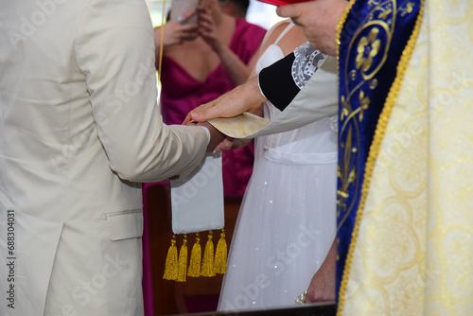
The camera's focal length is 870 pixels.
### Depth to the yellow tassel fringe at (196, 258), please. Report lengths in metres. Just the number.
1.87

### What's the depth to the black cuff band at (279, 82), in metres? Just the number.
1.73

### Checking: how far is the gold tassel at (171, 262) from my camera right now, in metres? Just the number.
1.86

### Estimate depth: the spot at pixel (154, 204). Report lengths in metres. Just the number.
2.89

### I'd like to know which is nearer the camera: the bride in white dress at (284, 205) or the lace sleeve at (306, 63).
lace sleeve

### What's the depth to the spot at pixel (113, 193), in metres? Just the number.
1.64

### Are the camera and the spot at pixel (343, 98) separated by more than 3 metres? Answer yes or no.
no

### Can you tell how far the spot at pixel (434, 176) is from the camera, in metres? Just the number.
1.41

